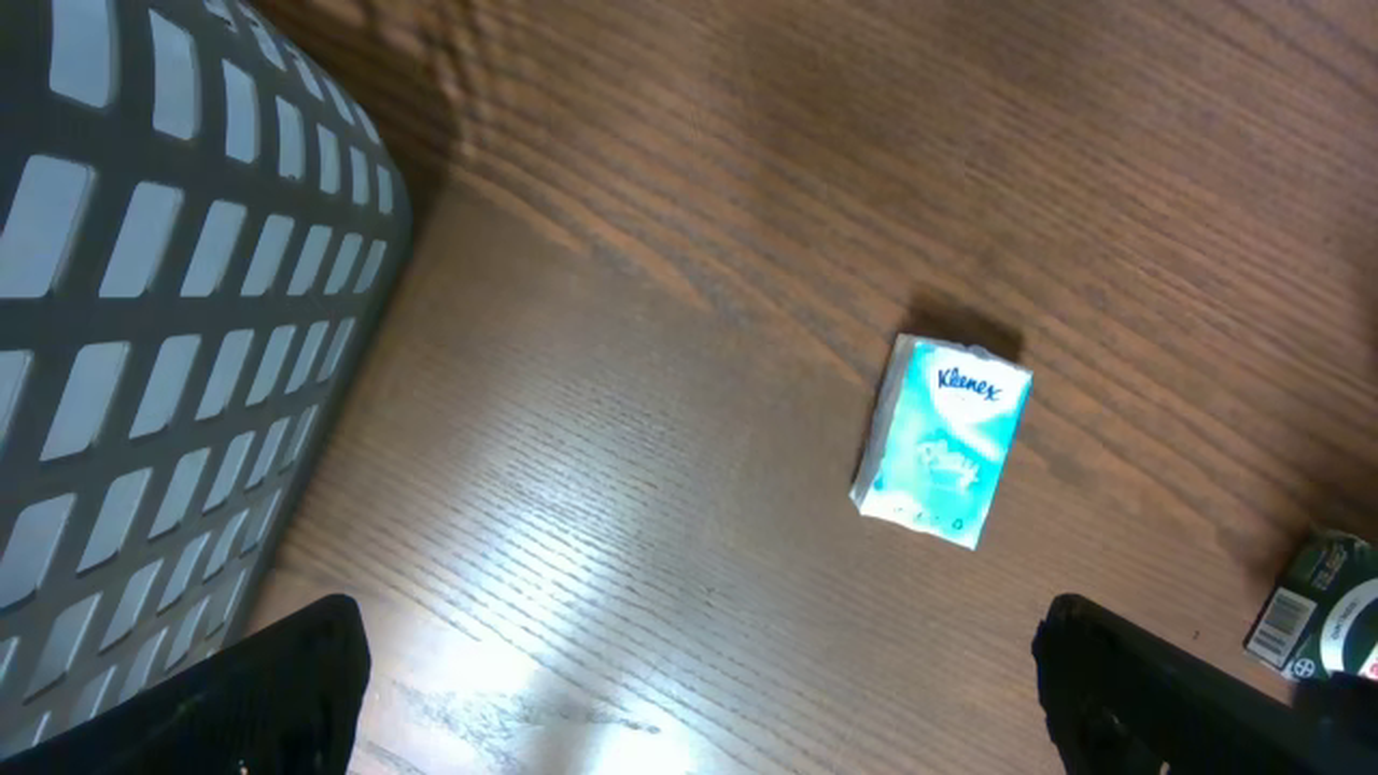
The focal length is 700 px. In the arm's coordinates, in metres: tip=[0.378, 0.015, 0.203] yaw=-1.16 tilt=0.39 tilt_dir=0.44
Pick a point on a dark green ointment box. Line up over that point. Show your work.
Dark green ointment box: pixel (1314, 636)
Going straight down, the gripper lands at: (697, 432)
Error right in the image ≈ 0.253 m
Error up in the image ≈ -0.077 m
Image right, in the arm's axes = (cos(yaw), sin(yaw)) = (cos(-1.16), sin(-1.16)) = (0.399, -0.917)
Image up, in the arm's axes = (-sin(yaw), cos(yaw)) = (0.917, 0.399)
Move = error right × image right + error up × image up = 0.253 × (0.399, -0.917) + (-0.077) × (0.917, 0.399) = (0.030, -0.263) m
Goal = tip + move = (0.378, 0.015) + (0.030, -0.263) = (0.408, -0.248) m
Distance to move = √(0.030² + (-0.263)²) = 0.265 m
Lined up already (within 0.02 m)? 0.265 ≥ 0.02, so no
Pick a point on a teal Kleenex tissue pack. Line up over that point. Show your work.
Teal Kleenex tissue pack: pixel (954, 390)
Going straight down, the gripper lands at: (697, 432)
Error right in the image ≈ 0.100 m
Error up in the image ≈ 0.022 m
Image right, in the arm's axes = (cos(yaw), sin(yaw)) = (cos(-1.16), sin(-1.16)) = (0.399, -0.917)
Image up, in the arm's axes = (-sin(yaw), cos(yaw)) = (0.917, 0.399)
Move = error right × image right + error up × image up = 0.100 × (0.399, -0.917) + 0.022 × (0.917, 0.399) = (0.060, -0.083) m
Goal = tip + move = (0.378, 0.015) + (0.060, -0.083) = (0.438, -0.068) m
Distance to move = √(0.060² + (-0.083)²) = 0.102 m
Lined up already (within 0.02 m)? 0.102 ≥ 0.02, so no
